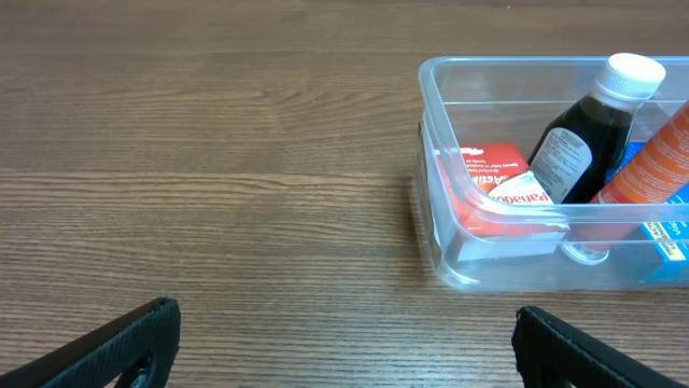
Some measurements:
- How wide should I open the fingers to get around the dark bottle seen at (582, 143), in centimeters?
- 4.0 centimeters
